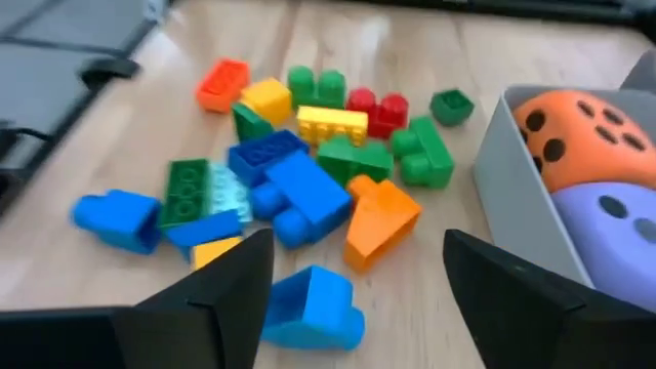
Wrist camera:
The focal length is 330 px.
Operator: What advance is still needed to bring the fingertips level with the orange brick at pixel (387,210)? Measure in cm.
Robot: approx. 12.6 centimeters
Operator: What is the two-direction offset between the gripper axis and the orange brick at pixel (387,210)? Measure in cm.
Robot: right by 3.2 centimeters; down by 4.7 centimeters
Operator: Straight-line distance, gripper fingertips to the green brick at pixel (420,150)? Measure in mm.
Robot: approx. 205 millimeters
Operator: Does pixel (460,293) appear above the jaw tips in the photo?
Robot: no
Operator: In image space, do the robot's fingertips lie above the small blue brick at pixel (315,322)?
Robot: yes
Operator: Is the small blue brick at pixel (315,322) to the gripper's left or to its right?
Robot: left
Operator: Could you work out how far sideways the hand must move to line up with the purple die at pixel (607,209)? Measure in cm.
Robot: right by 15.0 centimeters
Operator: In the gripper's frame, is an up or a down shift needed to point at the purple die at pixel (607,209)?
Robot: down
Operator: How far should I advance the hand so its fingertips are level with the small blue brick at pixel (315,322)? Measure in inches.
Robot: approx. 1.3 inches
